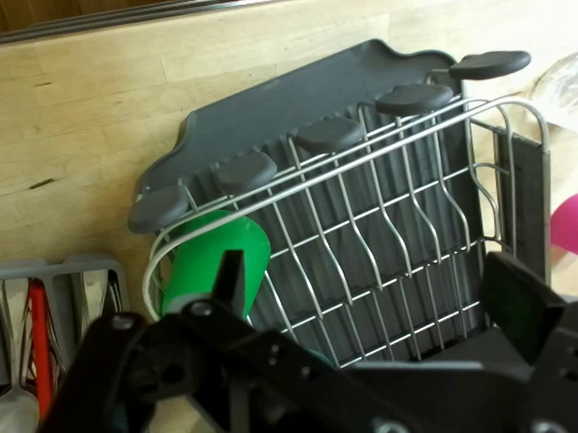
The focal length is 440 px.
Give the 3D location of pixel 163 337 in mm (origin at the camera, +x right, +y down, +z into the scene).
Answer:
(-32, 30, 110)

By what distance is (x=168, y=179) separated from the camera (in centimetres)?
36.3

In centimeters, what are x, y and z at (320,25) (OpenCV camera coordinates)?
(2.6, -15.9, 36.9)

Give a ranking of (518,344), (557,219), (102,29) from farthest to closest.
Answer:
(557,219) > (102,29) > (518,344)

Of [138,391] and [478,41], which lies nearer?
[138,391]

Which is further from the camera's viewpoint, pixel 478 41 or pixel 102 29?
pixel 478 41

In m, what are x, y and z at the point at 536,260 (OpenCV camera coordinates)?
(0.228, 0.040, 0.415)

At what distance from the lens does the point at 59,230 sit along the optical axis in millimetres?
384

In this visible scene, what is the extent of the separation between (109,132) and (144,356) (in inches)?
11.78

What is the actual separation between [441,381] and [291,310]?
346 mm

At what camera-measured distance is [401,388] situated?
9.0 centimetres

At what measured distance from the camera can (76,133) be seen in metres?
0.353

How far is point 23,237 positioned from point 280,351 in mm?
367

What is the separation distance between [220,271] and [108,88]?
268 millimetres

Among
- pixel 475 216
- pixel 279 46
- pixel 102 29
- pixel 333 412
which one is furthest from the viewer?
pixel 475 216

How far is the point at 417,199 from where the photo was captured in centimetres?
41.9

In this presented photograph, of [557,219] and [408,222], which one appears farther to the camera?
[557,219]

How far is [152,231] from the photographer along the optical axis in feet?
0.866

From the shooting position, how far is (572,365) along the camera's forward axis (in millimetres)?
89

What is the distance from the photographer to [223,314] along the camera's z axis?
4.41 inches

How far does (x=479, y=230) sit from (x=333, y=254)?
158 millimetres

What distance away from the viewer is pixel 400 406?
0.084 m
